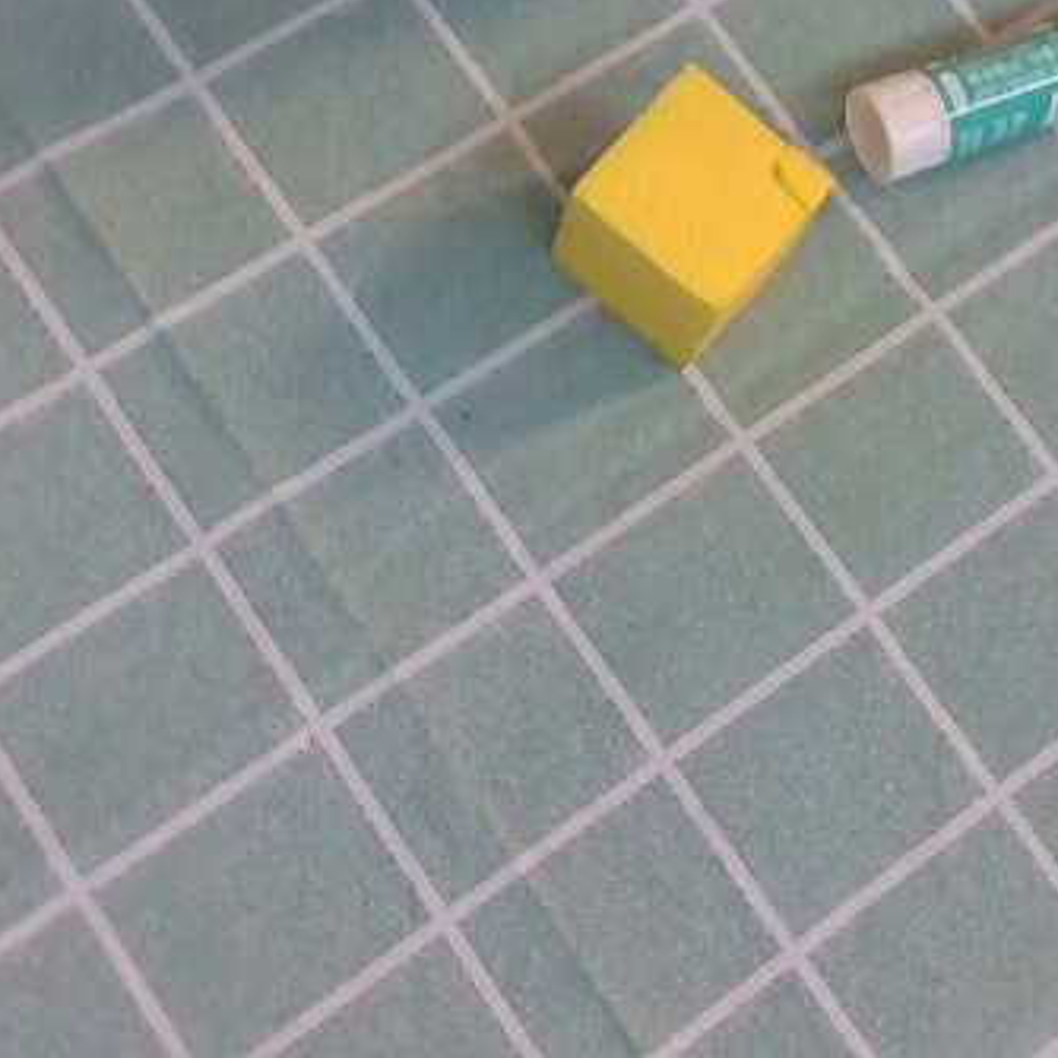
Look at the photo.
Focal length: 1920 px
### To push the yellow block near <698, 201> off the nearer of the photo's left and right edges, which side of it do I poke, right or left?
left

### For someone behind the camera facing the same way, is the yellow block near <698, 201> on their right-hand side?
yes

